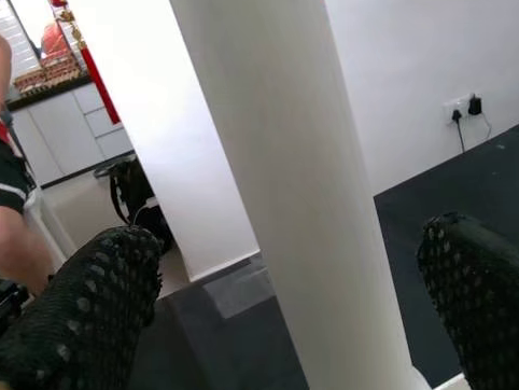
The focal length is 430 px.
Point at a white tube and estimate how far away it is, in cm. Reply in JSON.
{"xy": [256, 32], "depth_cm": 10.4}
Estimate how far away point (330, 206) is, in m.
0.122
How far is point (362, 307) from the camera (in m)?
0.136
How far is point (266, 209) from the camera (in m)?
0.127
